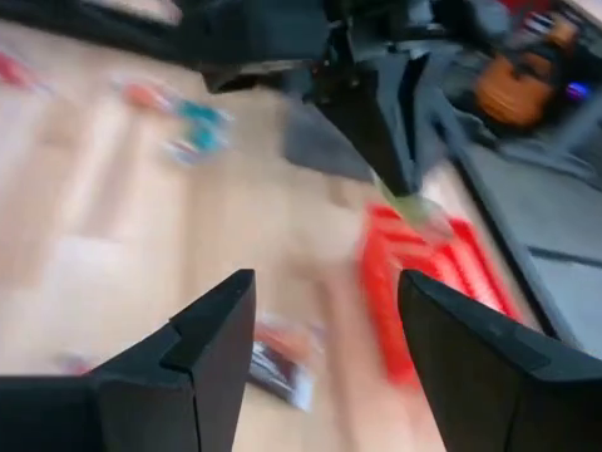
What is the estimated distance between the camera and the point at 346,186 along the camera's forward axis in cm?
45.6

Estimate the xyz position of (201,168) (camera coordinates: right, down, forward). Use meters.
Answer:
(-0.097, -0.056, 0.396)

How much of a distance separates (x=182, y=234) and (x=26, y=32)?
0.320 metres

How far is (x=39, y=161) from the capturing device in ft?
1.105

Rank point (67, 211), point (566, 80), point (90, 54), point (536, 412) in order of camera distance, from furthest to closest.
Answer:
point (566, 80), point (90, 54), point (67, 211), point (536, 412)

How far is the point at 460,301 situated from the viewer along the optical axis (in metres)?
0.085

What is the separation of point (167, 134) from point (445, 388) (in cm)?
38.8

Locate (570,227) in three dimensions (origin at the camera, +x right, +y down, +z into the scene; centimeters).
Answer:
(153.6, 1.0, 230.5)

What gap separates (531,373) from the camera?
5.9cm

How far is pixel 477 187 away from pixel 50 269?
18.60 inches

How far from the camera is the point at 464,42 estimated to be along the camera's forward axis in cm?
23.4

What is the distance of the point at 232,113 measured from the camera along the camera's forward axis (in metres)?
0.473

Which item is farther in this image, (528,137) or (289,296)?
(528,137)

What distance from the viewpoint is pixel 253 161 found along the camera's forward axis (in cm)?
43.0

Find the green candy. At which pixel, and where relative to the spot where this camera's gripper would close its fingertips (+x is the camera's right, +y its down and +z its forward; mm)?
[409, 207], offset (51, -28, 121)

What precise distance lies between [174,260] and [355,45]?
0.691 ft

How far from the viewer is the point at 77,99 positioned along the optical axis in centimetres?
40.2

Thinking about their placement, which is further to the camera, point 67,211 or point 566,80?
point 566,80
